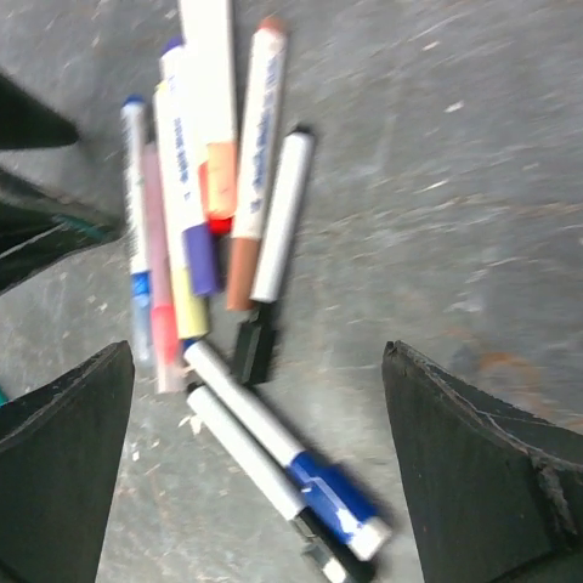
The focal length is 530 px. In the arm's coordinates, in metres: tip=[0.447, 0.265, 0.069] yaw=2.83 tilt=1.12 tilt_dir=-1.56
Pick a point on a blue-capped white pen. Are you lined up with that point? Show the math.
Blue-capped white pen: pixel (135, 128)
Where the gripper would land if lowered vertically: (342, 355)
Gap right in the image ≈ -0.105 m
Gap up in the image ≈ 0.112 m
Image right, in the arm's axes = (cos(yaw), sin(yaw)) = (cos(2.83), sin(2.83)) = (-0.952, 0.307)
Image up, in the arm's axes = (-sin(yaw), cos(yaw)) = (-0.307, -0.952)
Move = gap right × image right + gap up × image up = -0.105 × (-0.952, 0.307) + 0.112 × (-0.307, -0.952) = (0.066, -0.139) m
New position = tip + move = (0.447, 0.265) + (0.066, -0.139) = (0.513, 0.126) m
Distance to move = √(0.066² + (-0.139)²) = 0.154 m
Lined up (within 0.02 m)? 0.154 ≥ 0.02, so no
